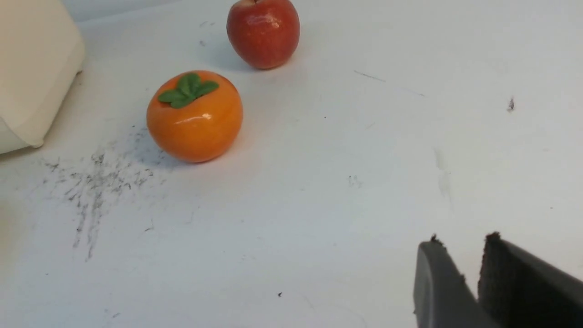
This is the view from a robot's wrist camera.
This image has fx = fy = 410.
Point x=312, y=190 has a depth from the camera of 32.4 centimeters.
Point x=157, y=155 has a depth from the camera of 39.6 centimeters.
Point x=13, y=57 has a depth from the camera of 40.1 centimeters.
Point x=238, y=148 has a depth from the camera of 38.2 centimeters.
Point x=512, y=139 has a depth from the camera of 32.4 centimeters.
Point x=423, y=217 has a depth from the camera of 28.4 centimeters.
